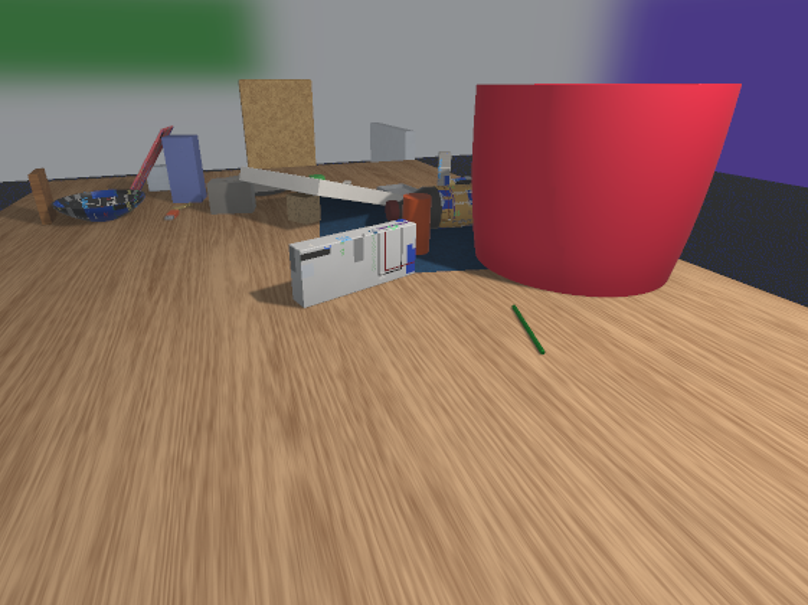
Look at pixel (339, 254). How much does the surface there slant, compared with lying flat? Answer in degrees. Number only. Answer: 90
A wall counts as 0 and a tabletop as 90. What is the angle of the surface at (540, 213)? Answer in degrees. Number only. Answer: 5
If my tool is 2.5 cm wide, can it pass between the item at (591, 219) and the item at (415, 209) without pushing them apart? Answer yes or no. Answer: Yes.
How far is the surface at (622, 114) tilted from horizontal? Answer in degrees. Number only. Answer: 90
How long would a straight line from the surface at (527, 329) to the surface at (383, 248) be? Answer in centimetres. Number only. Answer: 16.8
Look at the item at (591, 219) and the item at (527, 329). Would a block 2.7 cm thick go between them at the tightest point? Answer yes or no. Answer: Yes.
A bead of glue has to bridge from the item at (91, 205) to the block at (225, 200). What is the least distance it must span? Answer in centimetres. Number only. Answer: 10.4
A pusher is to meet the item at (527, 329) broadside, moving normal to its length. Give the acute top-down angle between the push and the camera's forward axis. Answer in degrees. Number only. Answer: 86
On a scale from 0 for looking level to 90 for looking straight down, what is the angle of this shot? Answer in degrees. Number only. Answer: 27
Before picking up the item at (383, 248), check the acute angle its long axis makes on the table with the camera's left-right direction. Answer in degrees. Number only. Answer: 40
